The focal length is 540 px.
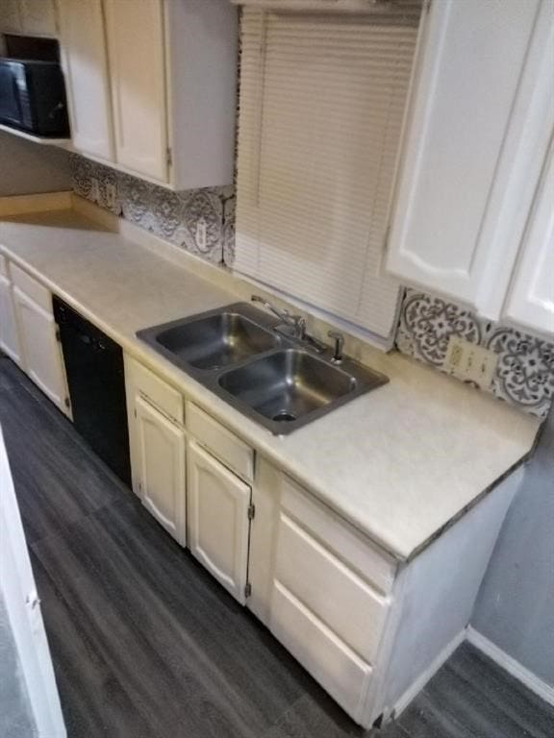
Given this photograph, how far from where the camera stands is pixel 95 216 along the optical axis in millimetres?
3158

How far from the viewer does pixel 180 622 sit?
189 cm

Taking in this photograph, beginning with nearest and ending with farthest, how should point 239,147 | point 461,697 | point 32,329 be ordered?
1. point 461,697
2. point 239,147
3. point 32,329

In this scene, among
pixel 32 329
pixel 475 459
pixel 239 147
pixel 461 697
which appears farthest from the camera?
pixel 32 329

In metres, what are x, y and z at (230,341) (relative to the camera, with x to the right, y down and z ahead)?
(-0.19, -0.11, 2.20)

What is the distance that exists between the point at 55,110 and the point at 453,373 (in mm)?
2110

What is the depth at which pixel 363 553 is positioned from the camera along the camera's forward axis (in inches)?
51.1

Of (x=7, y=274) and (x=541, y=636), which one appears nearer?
(x=541, y=636)

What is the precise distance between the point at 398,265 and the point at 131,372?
112cm

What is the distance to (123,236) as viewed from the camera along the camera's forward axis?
2947mm

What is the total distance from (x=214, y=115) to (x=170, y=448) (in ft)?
4.00

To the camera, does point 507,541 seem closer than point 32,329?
Yes

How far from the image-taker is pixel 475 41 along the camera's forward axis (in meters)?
1.01

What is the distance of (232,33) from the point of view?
189 centimetres

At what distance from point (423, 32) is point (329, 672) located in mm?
1628

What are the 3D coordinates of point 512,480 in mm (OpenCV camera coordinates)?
(671, 320, 1543)

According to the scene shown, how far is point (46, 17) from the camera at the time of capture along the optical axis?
7.72 feet

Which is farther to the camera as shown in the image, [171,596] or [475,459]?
[171,596]

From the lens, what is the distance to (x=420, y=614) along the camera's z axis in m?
1.45

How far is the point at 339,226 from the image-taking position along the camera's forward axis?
69.8 inches

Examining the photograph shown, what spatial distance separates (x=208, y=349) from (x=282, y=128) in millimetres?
862

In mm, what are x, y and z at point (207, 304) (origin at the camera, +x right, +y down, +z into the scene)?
(-290, -270, 2246)

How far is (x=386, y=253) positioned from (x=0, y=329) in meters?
2.64
